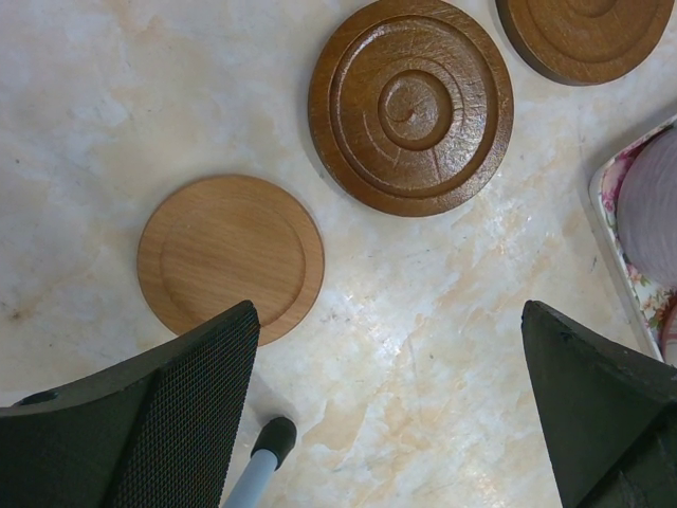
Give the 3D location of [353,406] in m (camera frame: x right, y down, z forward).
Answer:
(0.010, 0.090, 0.268)

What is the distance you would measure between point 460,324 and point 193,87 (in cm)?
19.2

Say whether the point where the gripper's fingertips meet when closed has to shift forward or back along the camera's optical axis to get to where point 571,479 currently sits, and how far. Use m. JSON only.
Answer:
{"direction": "back", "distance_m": 0.044}

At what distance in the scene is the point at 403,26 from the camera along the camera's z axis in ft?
0.736

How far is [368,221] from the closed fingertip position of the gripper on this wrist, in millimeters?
108

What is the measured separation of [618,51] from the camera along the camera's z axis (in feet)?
0.797

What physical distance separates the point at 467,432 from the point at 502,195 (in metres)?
0.151

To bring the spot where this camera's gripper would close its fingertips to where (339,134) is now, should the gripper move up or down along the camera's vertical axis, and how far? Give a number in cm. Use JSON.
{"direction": "up", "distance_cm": 7.9}

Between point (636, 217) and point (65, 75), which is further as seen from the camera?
point (636, 217)

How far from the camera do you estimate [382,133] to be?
234mm

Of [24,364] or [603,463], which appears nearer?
[603,463]

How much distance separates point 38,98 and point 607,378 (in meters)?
0.247

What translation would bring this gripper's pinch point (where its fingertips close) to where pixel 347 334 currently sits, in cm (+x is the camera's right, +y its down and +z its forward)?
(-1.1, 2.6, 11.1)

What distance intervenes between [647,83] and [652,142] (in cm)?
3.8

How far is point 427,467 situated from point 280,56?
0.253 metres

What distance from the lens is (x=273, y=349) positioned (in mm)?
255

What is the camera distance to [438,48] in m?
0.229

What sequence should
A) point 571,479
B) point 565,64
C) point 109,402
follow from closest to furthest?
point 109,402
point 571,479
point 565,64

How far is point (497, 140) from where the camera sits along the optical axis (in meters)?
0.242

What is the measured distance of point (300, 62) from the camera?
230mm

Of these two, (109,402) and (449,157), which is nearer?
(109,402)

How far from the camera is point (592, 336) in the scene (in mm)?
105

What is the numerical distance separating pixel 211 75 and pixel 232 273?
0.096m

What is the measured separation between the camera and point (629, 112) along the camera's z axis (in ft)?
0.856

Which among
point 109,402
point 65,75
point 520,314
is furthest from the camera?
point 520,314

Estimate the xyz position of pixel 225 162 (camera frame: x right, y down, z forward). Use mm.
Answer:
(-55, -45, 233)

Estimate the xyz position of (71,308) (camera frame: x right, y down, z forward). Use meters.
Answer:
(-0.128, 0.026, 0.235)
